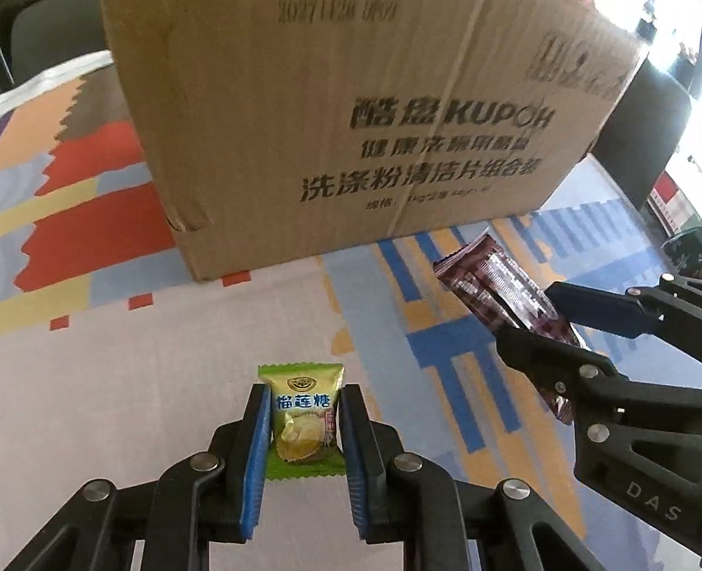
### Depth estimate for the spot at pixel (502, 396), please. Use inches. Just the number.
6.2

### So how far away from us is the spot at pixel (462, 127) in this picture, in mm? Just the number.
130

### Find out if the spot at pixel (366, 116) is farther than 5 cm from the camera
yes

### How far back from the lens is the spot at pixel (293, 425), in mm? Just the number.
102

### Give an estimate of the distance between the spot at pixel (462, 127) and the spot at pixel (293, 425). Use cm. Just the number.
12.6

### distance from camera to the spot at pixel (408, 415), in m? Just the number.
0.148

